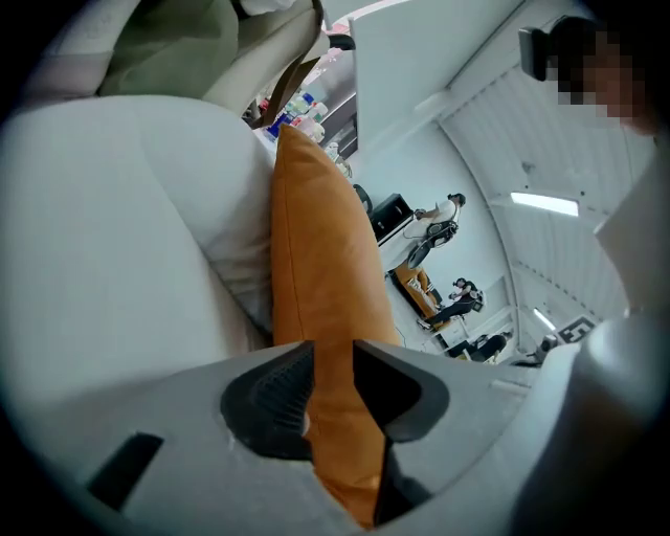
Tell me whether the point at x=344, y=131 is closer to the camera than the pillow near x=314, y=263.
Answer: no
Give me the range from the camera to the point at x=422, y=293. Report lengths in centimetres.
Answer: 296.7 cm
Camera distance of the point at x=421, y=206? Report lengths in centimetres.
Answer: 289.8 cm
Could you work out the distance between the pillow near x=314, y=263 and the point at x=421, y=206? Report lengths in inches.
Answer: 136.5 in
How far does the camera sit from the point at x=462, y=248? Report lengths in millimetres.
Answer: 3155 mm
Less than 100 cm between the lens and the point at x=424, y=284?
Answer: no
